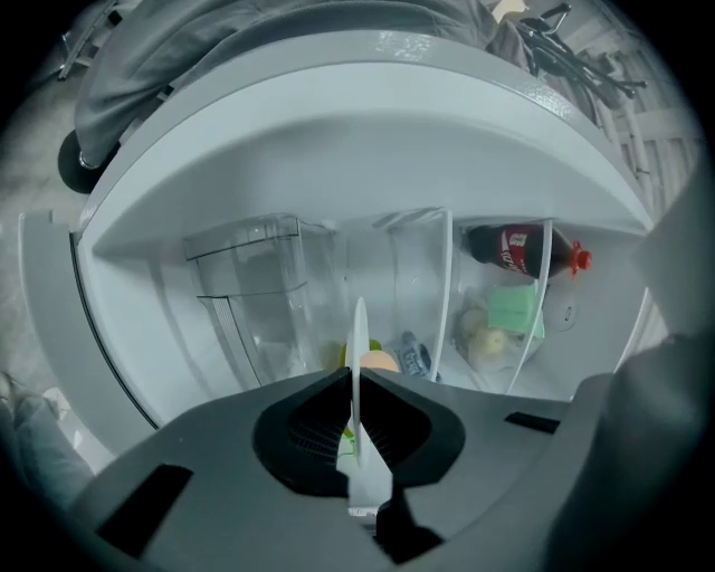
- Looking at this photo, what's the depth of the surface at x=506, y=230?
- roughly 0.265 metres
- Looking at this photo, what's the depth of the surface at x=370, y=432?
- roughly 0.087 metres
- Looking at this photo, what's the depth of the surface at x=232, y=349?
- roughly 0.184 metres
